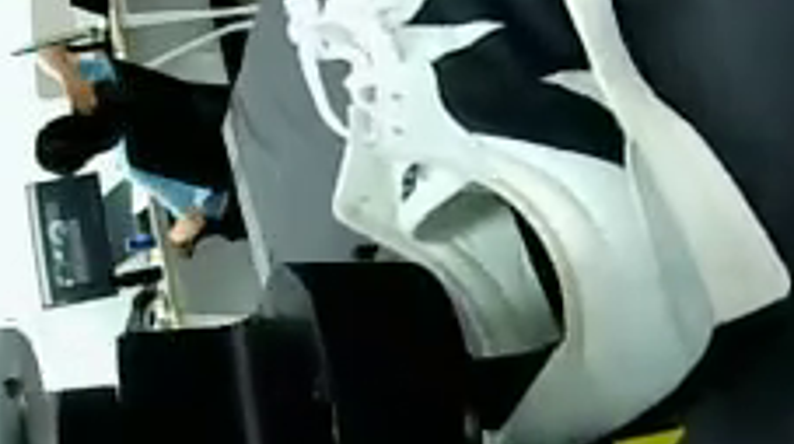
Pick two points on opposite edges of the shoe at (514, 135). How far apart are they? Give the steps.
Physical size ≈ 12.6 cm
Opposite edges: (354, 230), (631, 66)
Size in pixels = √((631 - 354)² + (230 - 66)²) = 322 px
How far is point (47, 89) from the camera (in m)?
3.188
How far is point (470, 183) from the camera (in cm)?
25.0
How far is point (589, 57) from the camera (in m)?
0.259
